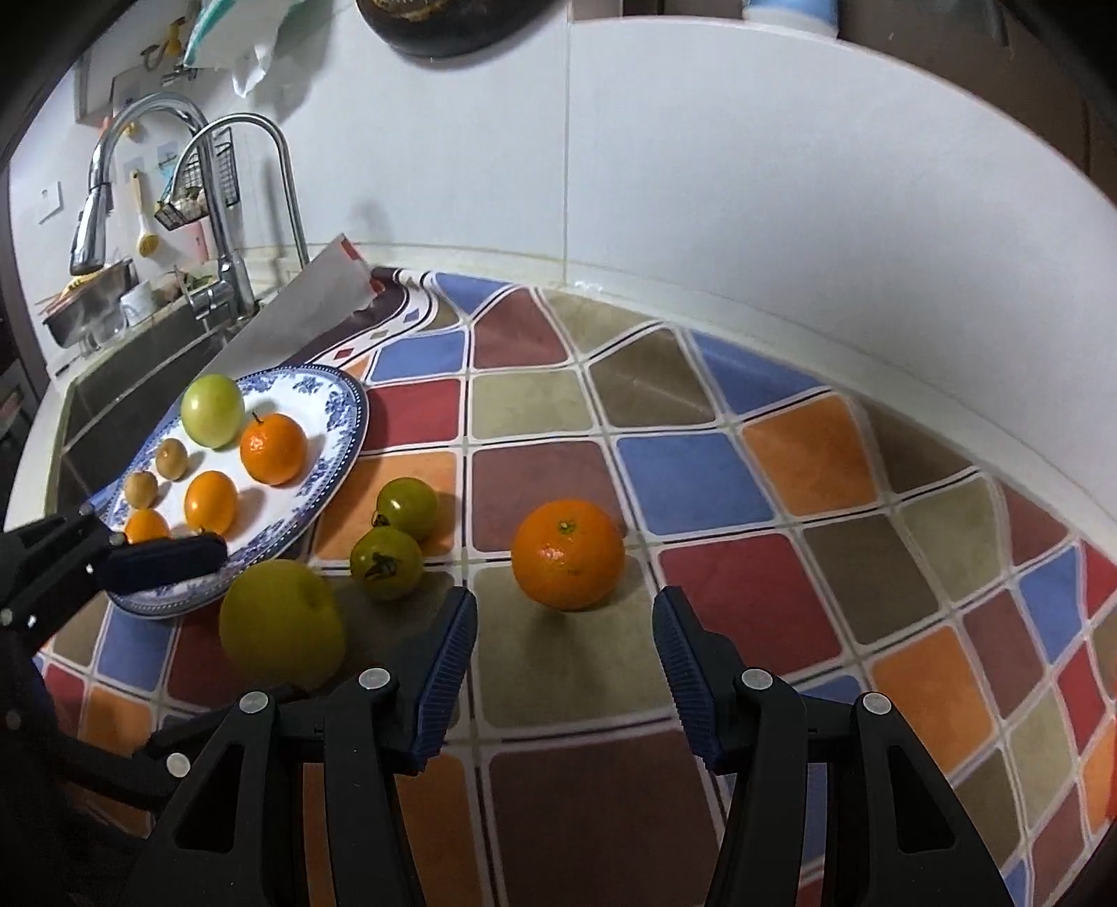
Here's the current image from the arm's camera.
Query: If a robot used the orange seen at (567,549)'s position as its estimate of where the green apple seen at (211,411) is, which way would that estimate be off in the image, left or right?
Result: Right.
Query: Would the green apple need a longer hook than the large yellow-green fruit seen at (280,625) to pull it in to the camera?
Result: Yes.
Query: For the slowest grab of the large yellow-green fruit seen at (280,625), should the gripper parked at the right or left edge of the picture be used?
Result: Right.
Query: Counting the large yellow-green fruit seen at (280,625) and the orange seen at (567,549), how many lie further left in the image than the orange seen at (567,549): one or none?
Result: One.
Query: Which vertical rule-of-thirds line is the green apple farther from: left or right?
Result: Right.
